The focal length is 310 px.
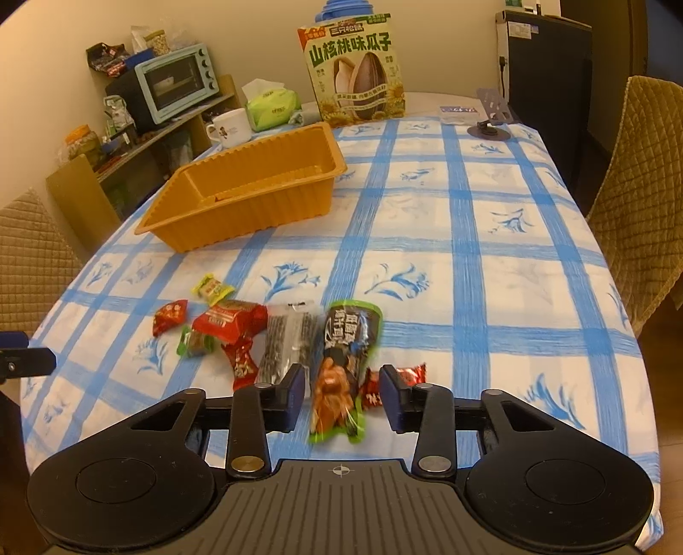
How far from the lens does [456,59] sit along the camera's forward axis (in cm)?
94.8

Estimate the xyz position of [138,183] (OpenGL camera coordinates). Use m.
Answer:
(-0.979, 0.540, -1.257)

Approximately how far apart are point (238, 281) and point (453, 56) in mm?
1240

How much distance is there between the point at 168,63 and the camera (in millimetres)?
944

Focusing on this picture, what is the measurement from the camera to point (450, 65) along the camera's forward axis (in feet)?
3.191

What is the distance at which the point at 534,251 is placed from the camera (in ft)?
0.938

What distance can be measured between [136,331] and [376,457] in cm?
28.9

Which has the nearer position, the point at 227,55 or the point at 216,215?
the point at 216,215

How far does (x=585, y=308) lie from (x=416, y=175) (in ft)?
0.958

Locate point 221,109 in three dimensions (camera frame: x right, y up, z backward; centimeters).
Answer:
(-57.9, 90.4, -128.8)

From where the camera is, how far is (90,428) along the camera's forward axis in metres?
0.225

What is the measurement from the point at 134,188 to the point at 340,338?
149.8 cm

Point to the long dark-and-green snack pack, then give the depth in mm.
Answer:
(346, 367), 213 mm

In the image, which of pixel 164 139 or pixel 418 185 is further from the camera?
pixel 164 139

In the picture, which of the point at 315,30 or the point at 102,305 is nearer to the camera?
the point at 102,305

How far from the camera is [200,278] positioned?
1.142 feet

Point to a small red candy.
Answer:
(412, 375)

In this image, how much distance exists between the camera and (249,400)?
83 mm

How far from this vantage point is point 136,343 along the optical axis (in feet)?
0.968
